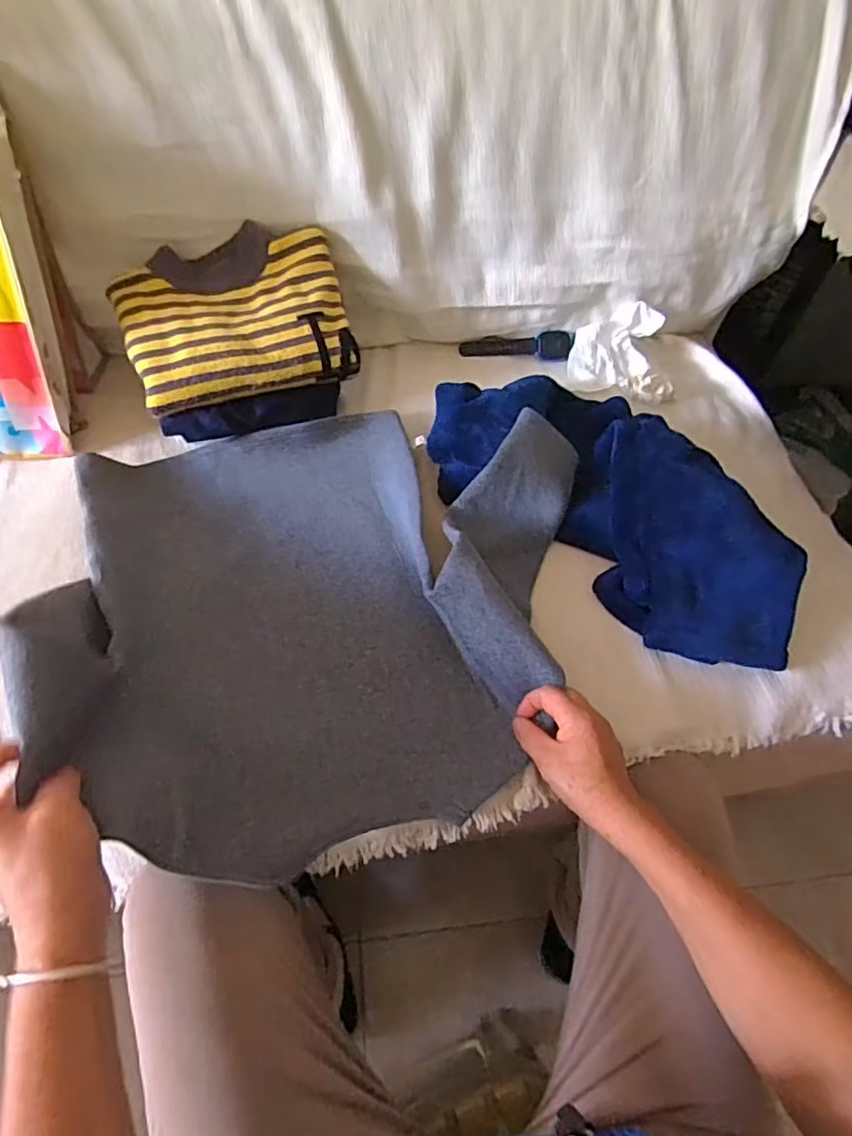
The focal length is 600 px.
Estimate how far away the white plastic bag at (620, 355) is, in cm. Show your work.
Opposite edges: (570, 383), (671, 383)
Actual span ≈ 13.9 cm
Span in pixels = 671 − 570 = 101 px
Distance from the camera = focal length × actual span / span in pixels = 600 × 13.9 / 101 = 82.6 cm
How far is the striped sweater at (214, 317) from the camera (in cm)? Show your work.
Opposite edges: (123, 346), (339, 288)
Actual span ≈ 25.6 cm
Span in pixels = √((339 − 123)² + (346 − 288)²) = 224 px
Distance from the camera = focal length × actual span / span in pixels = 600 × 25.6 / 224 = 68.6 cm
